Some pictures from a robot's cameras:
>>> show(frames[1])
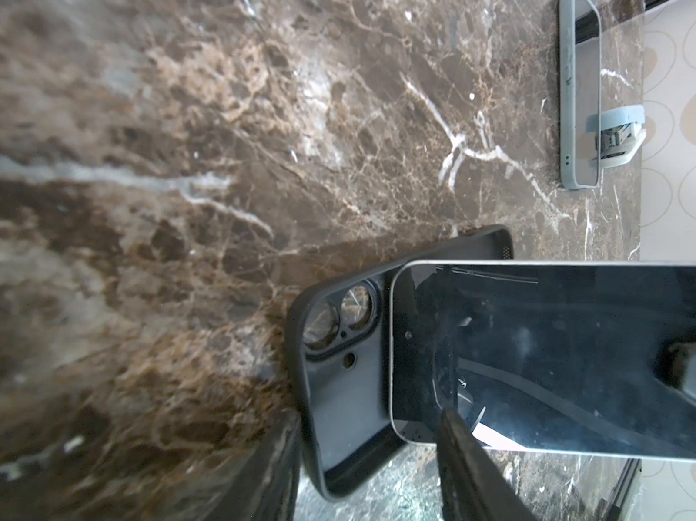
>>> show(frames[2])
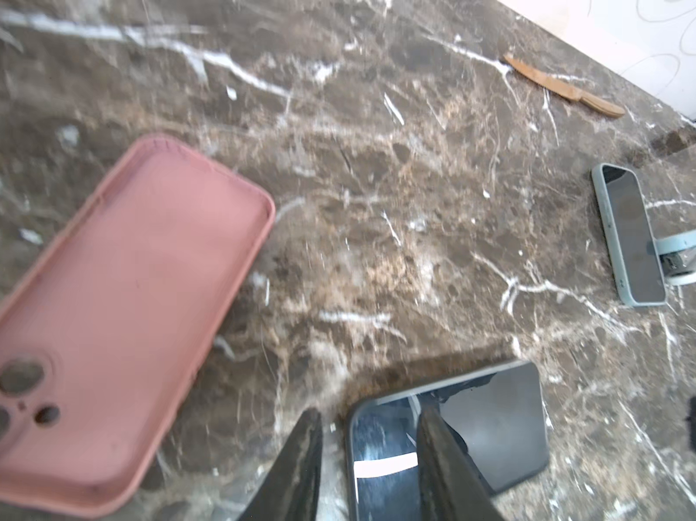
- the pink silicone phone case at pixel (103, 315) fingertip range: 12.9 cm.
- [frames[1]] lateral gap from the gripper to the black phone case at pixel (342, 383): Left by 0.8 cm.
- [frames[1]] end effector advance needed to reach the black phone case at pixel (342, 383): 1.7 cm.
